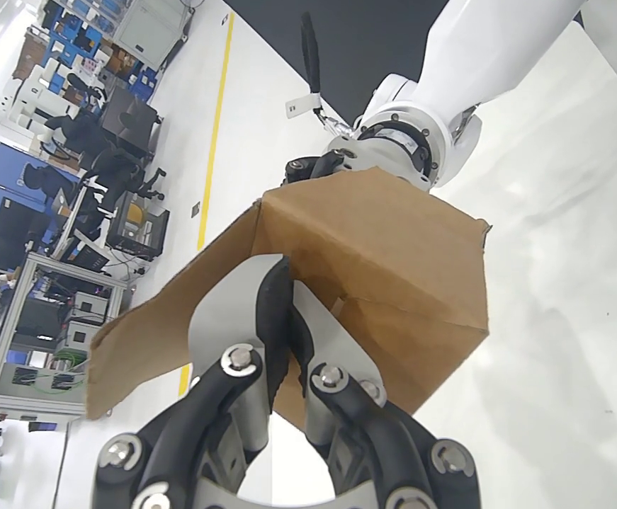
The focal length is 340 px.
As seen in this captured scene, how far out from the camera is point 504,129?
49.0 centimetres

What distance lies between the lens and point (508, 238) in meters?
0.434

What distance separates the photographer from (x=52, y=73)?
3.843 metres

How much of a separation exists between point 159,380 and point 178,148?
2448 millimetres

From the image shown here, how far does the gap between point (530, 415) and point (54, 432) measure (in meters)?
4.673

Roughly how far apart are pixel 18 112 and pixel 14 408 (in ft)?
10.571

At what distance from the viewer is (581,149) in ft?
1.357

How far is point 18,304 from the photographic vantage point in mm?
2371

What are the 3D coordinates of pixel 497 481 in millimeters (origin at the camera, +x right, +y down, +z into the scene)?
(205, 243, 346)

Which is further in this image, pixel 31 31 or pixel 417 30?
pixel 31 31

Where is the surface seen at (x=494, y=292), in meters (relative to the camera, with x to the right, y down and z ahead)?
(0.226, 0.047, 0.422)

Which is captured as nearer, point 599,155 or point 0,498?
point 599,155

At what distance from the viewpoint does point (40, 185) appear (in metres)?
3.335

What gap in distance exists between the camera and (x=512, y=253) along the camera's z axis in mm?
425

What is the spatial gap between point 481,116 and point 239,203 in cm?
188.0

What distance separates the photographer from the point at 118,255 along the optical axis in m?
2.947

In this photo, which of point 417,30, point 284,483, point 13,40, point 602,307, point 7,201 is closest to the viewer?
point 602,307
